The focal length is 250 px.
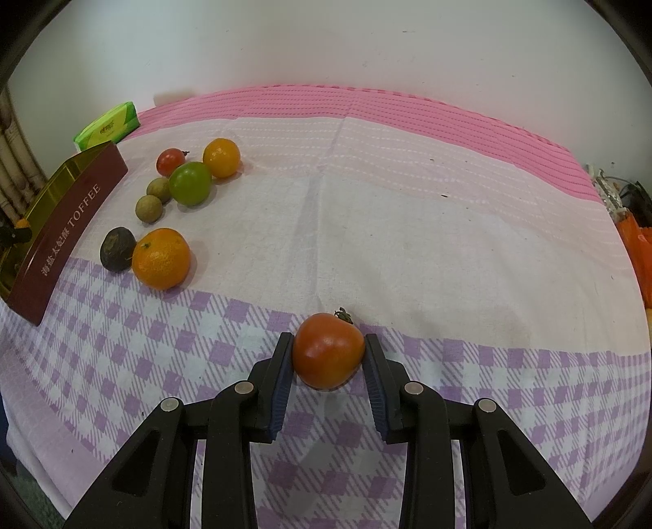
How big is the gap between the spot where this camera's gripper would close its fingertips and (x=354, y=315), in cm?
2.2

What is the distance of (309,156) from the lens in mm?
215

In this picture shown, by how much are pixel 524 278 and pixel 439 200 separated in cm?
9.4

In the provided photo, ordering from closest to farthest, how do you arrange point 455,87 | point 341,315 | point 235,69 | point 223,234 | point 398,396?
point 398,396 < point 341,315 < point 223,234 < point 455,87 < point 235,69

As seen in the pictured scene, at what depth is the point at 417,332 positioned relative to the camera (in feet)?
0.430

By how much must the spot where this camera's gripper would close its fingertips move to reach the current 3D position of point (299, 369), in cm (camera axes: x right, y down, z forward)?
(-1.3, 0.5, -2.5)

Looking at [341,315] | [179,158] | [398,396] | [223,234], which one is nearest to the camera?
[398,396]

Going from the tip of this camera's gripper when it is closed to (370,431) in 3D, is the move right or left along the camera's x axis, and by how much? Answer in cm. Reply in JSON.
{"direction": "right", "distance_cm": 2.0}

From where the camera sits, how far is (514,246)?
0.538 ft

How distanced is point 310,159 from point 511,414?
9.93 inches

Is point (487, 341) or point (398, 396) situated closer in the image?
point (398, 396)

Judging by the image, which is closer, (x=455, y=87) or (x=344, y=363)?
(x=344, y=363)

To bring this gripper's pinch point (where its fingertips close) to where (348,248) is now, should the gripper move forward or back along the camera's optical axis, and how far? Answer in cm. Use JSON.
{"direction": "forward", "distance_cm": 3.0}

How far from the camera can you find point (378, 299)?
14.1 cm

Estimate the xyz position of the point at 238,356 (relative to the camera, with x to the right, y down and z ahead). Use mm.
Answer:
(-47, 43, 123)

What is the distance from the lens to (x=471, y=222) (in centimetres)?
17.5

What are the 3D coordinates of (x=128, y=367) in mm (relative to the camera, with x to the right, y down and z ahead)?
(-125, 58, 115)

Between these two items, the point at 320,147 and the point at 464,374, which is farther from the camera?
the point at 320,147

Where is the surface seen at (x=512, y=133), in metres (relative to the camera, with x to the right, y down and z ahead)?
(0.309, -0.236, 0.280)

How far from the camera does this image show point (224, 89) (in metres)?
0.357

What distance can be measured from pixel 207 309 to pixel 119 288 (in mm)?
87

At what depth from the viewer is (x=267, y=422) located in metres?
0.065

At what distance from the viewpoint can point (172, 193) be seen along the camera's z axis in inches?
6.57

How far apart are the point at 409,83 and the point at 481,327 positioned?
39.8 cm

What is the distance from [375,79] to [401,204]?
1.007 ft

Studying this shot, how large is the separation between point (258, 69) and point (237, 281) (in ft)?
1.365

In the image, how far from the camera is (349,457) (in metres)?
0.097
